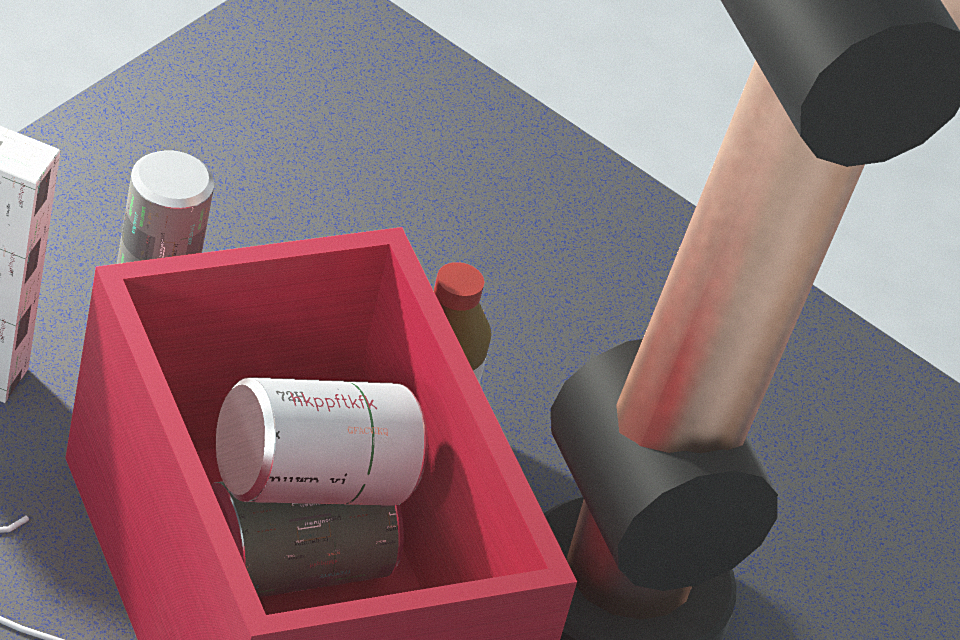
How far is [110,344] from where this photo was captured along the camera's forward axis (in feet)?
8.100

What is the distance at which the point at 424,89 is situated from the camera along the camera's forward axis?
9.545 ft

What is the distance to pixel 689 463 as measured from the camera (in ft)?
7.963

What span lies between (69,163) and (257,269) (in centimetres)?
32.1

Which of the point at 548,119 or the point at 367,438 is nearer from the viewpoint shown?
the point at 367,438

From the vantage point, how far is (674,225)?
9.364 ft

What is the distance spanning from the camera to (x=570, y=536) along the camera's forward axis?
257.5 cm

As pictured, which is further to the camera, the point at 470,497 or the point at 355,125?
the point at 355,125

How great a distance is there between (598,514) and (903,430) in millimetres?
355

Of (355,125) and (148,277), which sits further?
(355,125)

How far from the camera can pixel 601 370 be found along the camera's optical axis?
2.484 metres

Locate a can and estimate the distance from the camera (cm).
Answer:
[321, 442], 242.8 cm

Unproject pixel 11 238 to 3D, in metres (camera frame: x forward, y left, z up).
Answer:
(2.521, 0.289, 0.050)

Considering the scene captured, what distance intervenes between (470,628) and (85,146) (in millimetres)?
597

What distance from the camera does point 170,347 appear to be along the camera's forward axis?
253.3 centimetres

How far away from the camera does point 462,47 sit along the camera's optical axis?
4306 mm

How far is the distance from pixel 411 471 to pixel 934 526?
411mm

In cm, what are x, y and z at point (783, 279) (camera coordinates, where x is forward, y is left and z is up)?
(234.3, -17.4, 2.3)
